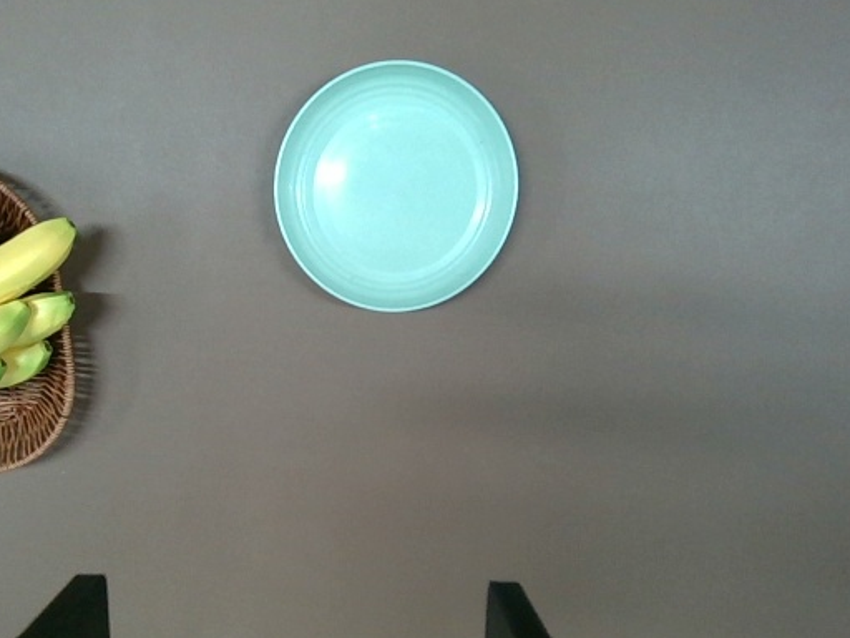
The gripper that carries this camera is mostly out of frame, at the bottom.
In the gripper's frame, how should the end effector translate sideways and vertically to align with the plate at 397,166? 5.9 centimetres to the right, 20.2 centimetres up
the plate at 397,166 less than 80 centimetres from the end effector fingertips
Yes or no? yes
